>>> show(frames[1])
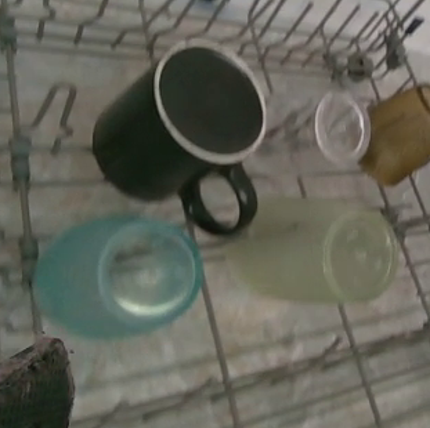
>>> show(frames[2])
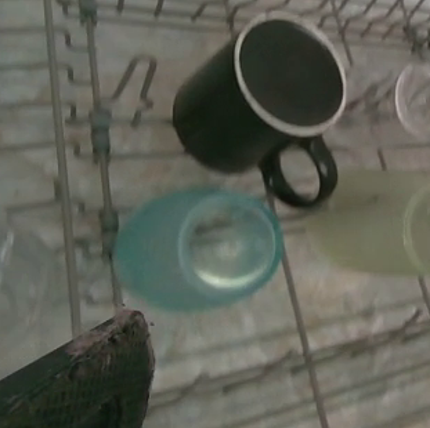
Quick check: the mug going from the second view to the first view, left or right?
left
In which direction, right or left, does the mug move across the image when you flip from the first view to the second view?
right
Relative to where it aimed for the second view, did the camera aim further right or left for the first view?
right
